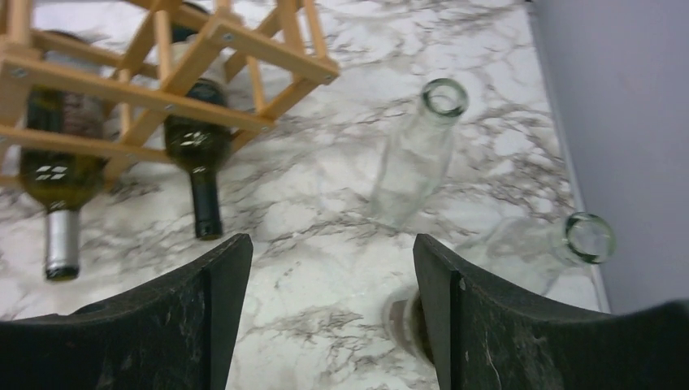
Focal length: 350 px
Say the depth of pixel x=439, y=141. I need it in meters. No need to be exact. From the viewpoint of this photo, pixel x=439, y=141 is 0.26 metres away.
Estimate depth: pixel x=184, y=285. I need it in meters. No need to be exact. The distance from the camera to pixel x=184, y=285 is 0.09 metres.
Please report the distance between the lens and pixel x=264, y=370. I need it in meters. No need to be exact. Pixel x=264, y=370 appears at a camera distance of 0.40 metres.
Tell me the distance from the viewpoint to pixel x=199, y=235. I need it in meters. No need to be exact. Seen from the camera, pixel x=199, y=235 lies at a depth of 0.36 metres.
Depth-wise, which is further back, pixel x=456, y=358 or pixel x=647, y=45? From the camera's viewpoint, the farther of pixel x=456, y=358 and pixel x=647, y=45 is pixel x=647, y=45.
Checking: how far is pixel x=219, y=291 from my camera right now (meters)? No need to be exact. Relative to the camera, pixel x=219, y=291 sits at a depth of 0.11 metres.
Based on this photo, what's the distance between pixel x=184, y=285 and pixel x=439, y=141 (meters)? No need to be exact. The distance of pixel x=184, y=285 from pixel x=439, y=141 is about 0.21 metres.
